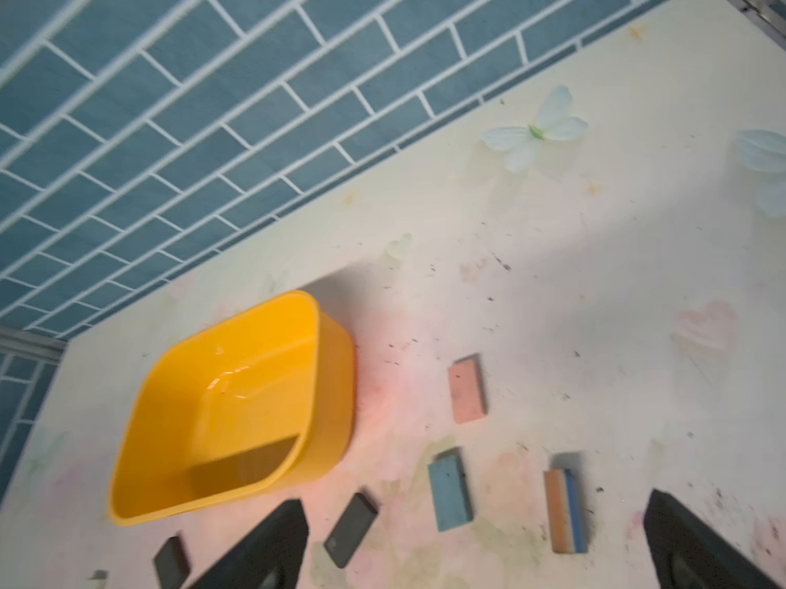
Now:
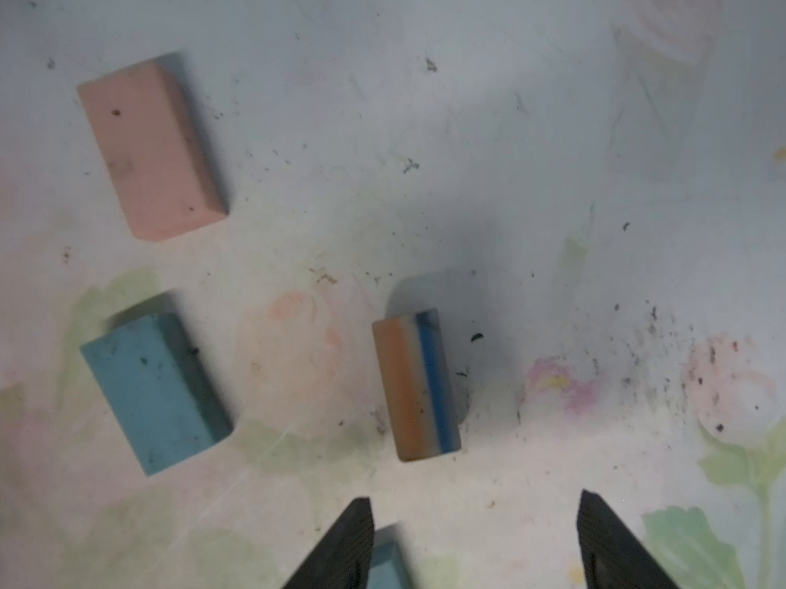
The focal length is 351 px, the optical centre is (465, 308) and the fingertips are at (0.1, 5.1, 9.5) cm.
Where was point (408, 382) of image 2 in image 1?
[559, 506]
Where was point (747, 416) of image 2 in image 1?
out of view
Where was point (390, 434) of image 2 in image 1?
[549, 539]
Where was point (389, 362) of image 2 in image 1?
[550, 494]
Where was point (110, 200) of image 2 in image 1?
[448, 406]
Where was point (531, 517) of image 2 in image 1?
out of view
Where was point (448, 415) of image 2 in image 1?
[581, 531]
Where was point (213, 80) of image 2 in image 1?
[488, 362]
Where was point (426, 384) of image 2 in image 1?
[568, 508]
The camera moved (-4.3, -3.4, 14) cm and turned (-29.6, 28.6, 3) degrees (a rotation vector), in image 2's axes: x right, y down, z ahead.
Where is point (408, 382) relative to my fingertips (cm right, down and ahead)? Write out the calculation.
Same point in image 1: (559, 506)
Lens distortion: small, but non-square pixels can throw off triangulation
Estimated depth ≈ 11.3 cm
Right of the camera ≈ -1.8 cm
Down from the camera ≈ 2.2 cm
From the fingertips = (right, down, depth) − fingertips = (-1.8, 2.2, 11.3) − (0.1, 5.1, 9.5) = (-1.9, -2.9, 1.8) cm
Between the fingers? no
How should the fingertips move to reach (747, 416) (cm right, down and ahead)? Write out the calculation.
Same point in image 1: out of view, so can't triangulate
Estimated depth ≈ 13.6 cm
Right of the camera ≈ 11.0 cm
Down from the camera ≈ 3.9 cm
From the fingertips = (right, down, depth) − fingertips = (11.0, 3.9, 13.6) − (0.1, 5.1, 9.5) = (10.9, -1.2, 4.1) cm
Between the fingers? no
